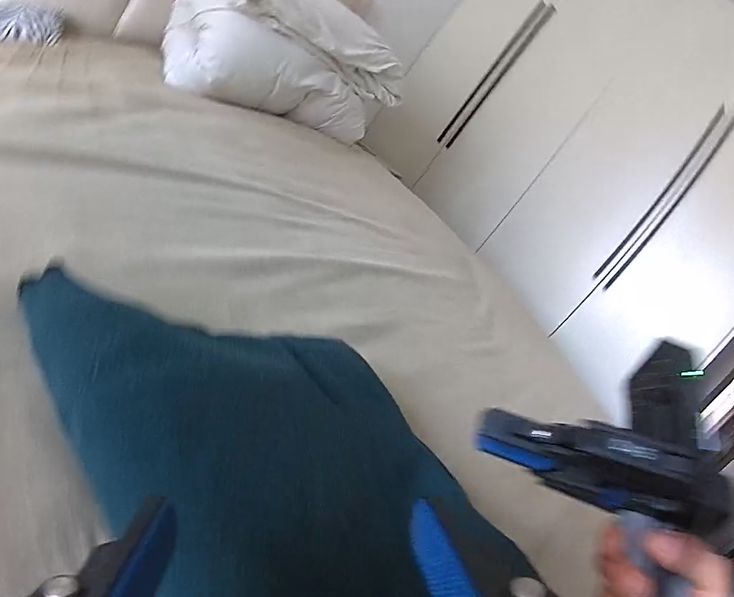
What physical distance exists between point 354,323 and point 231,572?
1.083ft

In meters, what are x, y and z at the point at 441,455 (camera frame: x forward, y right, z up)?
(0.378, 0.071, -0.139)

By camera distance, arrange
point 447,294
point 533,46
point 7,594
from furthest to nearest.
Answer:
point 533,46 → point 447,294 → point 7,594

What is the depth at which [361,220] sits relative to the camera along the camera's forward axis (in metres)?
0.771

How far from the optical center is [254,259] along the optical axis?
0.447 m

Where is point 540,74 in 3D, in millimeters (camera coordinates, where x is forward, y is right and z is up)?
(1712, 816, 1041)

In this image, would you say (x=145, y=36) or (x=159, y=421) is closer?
(x=159, y=421)

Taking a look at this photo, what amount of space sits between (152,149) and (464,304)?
1.815 feet

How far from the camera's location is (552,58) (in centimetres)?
167.8

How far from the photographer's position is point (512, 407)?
54.9 cm

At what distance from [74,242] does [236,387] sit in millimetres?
212

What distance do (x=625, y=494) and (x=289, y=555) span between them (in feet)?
0.690

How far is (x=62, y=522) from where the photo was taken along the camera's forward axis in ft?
0.489

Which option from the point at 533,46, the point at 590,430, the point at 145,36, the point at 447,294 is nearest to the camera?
the point at 590,430

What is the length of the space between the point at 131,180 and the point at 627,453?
1.707ft

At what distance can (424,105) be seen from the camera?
210.4cm

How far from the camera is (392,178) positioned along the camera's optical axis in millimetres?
1324

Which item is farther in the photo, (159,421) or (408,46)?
(408,46)

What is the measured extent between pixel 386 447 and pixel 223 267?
0.239 m

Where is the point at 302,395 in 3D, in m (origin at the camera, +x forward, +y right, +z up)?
(0.255, -0.038, -0.057)

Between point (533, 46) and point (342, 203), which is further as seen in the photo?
point (533, 46)

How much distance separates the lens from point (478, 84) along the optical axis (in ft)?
6.289

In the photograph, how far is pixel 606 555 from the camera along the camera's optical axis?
0.752 feet
